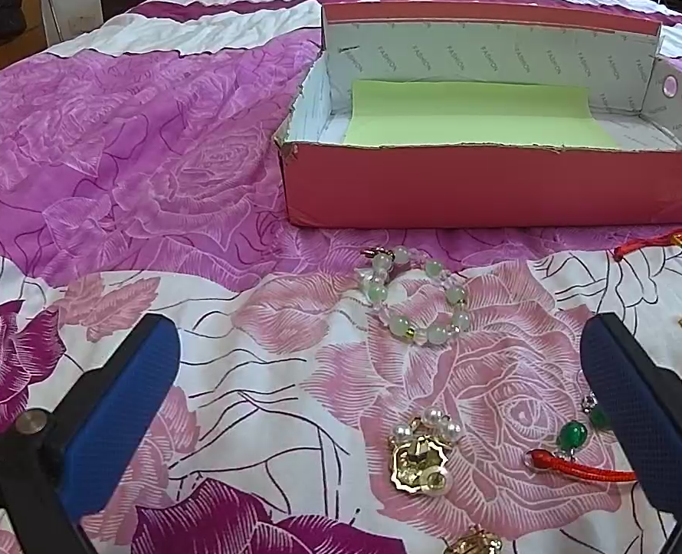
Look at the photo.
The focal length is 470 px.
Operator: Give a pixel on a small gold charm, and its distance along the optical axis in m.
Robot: (472,552), 0.111 meters
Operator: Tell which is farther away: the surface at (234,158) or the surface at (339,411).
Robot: the surface at (234,158)
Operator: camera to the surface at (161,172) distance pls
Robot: Approximately 0.281 meters.
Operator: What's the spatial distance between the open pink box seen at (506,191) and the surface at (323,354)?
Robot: 0.113 meters or so.
